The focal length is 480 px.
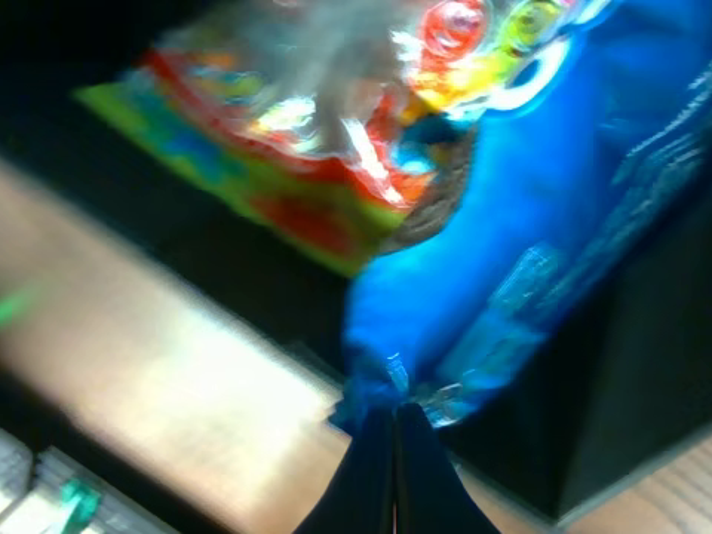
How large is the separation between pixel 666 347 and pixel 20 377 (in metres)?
0.362

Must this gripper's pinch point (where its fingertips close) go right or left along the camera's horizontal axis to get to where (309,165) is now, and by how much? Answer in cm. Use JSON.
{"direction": "left", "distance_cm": 2.0}

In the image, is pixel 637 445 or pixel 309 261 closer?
pixel 637 445

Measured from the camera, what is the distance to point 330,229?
14.8 cm

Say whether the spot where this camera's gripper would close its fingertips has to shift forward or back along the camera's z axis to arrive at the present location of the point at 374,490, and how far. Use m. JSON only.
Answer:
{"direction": "back", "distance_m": 0.030}

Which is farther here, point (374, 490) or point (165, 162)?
point (165, 162)

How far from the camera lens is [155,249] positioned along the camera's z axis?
11.9 cm

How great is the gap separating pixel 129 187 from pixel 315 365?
0.229 ft

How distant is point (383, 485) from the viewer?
66mm

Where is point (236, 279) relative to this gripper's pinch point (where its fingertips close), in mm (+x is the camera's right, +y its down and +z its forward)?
(-36, -31, 30)

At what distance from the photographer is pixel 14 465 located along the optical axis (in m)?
0.316

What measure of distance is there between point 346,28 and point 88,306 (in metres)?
0.209

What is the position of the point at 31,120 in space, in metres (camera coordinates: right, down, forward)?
(-0.085, -0.038, 0.131)

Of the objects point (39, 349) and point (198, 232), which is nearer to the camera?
point (198, 232)

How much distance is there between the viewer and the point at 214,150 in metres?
0.149

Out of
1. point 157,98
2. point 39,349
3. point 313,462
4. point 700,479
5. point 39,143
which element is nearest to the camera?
point 39,143

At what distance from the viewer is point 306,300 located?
130mm

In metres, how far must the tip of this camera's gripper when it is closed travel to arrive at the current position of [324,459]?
0.175

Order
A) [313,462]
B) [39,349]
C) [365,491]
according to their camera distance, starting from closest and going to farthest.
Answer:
[365,491]
[313,462]
[39,349]

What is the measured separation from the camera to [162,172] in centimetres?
14.3

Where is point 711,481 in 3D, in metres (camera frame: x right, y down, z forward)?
(0.141, 0.085, 0.181)

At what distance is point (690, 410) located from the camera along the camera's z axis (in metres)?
0.091

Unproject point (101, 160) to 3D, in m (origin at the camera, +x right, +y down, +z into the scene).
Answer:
(-0.068, -0.029, 0.133)

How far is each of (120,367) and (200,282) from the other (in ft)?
0.632

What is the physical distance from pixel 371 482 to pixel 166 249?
0.081 meters

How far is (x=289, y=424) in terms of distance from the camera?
0.252m
